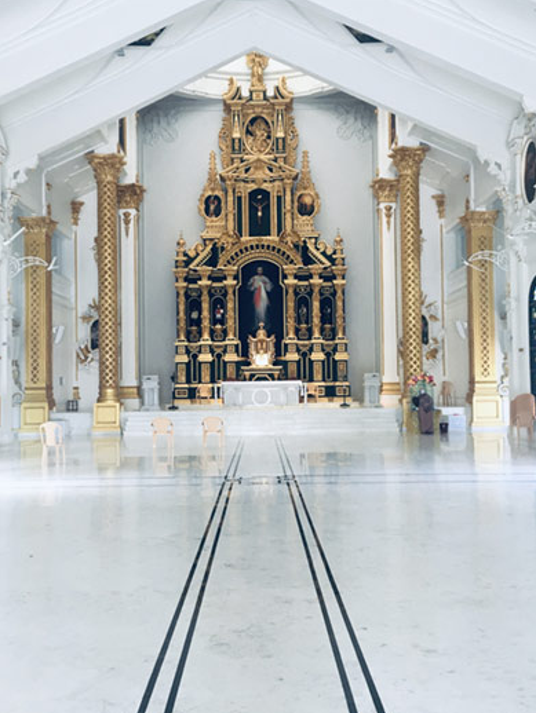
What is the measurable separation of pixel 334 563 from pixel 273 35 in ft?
46.8

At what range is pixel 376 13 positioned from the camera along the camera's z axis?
13.7m

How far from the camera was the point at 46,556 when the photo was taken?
4802 mm

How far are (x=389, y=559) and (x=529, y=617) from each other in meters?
1.21

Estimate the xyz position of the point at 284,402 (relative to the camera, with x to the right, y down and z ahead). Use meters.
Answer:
(0.43, 1.22, 22.42)

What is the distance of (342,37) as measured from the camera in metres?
16.1

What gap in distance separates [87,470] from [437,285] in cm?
1559

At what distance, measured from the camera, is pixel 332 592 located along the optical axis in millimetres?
3949

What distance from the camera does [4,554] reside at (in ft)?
16.0

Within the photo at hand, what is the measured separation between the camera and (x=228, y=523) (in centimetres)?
596

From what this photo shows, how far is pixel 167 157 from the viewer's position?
83.1ft

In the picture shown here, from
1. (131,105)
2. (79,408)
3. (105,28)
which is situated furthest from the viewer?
(79,408)

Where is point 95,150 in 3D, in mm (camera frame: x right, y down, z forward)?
(-4088, -4889, 20123)

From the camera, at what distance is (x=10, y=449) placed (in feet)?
47.0

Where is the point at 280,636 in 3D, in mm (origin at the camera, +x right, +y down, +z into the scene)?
(47, 1077, 3270)

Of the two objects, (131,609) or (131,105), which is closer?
(131,609)

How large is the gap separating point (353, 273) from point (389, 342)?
3948mm

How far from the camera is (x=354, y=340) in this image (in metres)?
25.1

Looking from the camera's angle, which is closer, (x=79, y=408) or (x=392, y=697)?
(x=392, y=697)

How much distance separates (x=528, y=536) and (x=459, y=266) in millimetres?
17676

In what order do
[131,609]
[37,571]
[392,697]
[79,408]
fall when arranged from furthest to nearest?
[79,408]
[37,571]
[131,609]
[392,697]

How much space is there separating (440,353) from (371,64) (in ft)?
31.0
